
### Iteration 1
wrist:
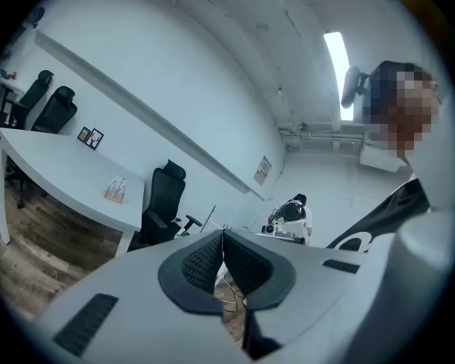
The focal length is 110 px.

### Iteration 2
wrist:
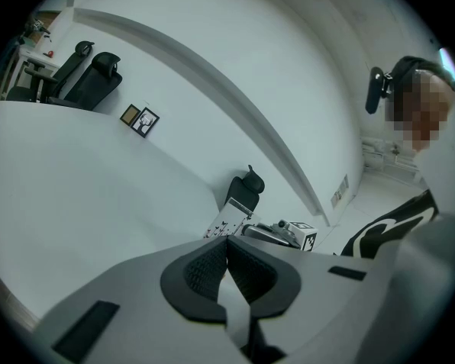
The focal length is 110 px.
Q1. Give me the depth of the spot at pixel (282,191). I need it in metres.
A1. 1.21 m.

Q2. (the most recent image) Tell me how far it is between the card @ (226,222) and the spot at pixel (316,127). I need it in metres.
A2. 1.30 m.

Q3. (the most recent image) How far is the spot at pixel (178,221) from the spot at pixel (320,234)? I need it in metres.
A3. 2.36 m.

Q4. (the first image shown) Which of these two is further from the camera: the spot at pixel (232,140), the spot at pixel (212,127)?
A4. The spot at pixel (232,140).

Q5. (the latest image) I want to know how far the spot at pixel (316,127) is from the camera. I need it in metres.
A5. 0.92 m.

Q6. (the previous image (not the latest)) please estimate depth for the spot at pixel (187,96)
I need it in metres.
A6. 1.07 m.

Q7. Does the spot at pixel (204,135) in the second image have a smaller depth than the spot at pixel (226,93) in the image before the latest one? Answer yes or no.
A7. Yes.

